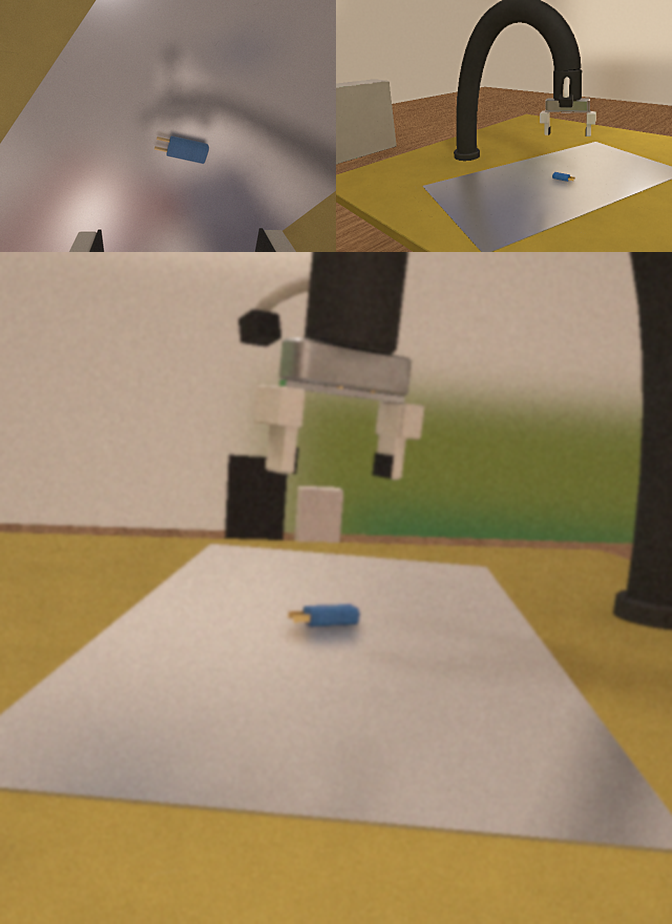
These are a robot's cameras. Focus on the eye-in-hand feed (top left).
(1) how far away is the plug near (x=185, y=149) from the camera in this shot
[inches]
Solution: 9.4
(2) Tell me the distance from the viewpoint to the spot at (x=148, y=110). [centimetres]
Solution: 24.2
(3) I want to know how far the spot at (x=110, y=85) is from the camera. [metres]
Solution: 0.234
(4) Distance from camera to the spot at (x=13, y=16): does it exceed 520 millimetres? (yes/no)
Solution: no
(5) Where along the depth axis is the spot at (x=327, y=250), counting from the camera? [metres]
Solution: 0.305
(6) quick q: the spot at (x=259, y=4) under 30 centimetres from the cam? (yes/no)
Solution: yes
